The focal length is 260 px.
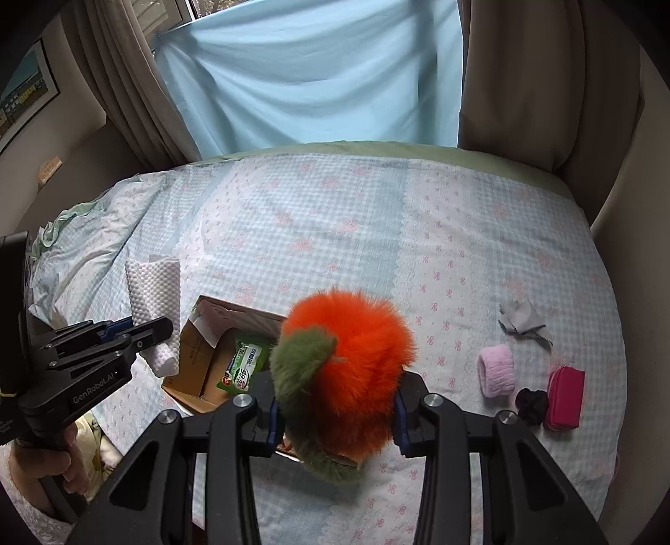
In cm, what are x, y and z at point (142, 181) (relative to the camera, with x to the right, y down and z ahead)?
(-84.5, -46.1, 82.2)

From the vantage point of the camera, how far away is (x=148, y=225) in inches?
29.61

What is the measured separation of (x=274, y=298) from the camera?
19.20 inches

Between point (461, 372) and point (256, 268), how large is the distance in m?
0.445

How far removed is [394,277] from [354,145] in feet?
1.633

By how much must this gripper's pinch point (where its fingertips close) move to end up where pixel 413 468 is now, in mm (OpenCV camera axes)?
(111, 226, 163)

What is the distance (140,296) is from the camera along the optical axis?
0.171m

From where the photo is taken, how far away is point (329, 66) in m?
0.680

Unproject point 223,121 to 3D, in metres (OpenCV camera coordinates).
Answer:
(-0.542, -0.801, 0.975)

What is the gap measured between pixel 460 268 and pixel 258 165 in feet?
2.247

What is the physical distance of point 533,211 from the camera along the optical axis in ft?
1.548

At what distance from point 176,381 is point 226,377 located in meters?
0.089

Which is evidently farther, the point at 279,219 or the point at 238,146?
the point at 238,146

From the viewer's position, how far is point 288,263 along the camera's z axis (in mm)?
524

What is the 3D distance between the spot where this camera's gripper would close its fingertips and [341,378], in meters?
0.044

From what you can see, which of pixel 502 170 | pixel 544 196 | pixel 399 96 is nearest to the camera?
pixel 544 196

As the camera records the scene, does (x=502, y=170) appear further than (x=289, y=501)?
Yes

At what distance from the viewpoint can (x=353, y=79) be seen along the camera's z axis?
71.1cm

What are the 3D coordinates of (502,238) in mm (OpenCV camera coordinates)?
(351, -102, 454)

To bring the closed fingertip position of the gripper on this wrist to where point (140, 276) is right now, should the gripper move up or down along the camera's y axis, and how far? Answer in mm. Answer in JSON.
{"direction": "up", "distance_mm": 46}

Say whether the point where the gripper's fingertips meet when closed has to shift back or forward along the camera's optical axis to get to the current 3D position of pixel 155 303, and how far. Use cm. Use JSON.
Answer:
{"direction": "forward", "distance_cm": 5.1}

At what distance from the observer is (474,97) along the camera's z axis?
500 millimetres

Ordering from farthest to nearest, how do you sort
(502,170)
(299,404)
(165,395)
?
(502,170), (165,395), (299,404)

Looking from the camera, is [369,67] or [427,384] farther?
[369,67]

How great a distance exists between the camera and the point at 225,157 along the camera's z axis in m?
0.864

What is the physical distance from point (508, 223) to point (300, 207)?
0.494 meters

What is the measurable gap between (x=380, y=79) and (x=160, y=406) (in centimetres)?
115.0
